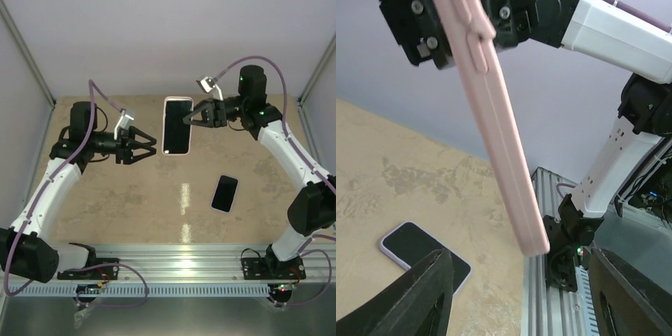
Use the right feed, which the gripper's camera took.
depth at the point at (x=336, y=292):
14.9 inches
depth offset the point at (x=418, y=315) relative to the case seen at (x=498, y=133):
-0.9 inches
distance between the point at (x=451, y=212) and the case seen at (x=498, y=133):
20.3 inches
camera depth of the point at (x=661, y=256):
31.4 inches
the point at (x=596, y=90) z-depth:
29.2 inches
